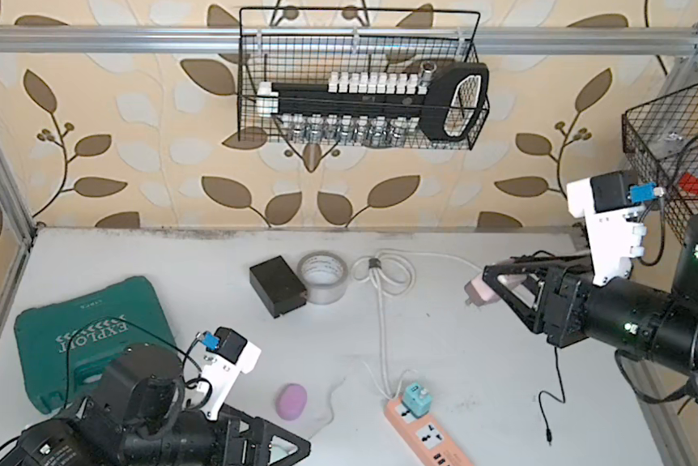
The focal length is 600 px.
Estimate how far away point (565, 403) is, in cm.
73.3
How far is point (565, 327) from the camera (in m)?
0.49
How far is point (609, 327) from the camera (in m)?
0.48
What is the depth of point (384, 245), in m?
1.21
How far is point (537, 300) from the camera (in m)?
0.53
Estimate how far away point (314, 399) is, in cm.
98.1
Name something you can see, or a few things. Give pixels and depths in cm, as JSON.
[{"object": "white charging cable", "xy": [361, 379], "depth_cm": 99.8}, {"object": "black box", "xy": [283, 291], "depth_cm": 107.9}]
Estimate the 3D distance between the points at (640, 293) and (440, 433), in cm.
49.1
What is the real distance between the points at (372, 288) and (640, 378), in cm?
48.1
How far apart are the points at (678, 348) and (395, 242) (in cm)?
78.3
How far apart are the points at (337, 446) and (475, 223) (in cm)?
59.3
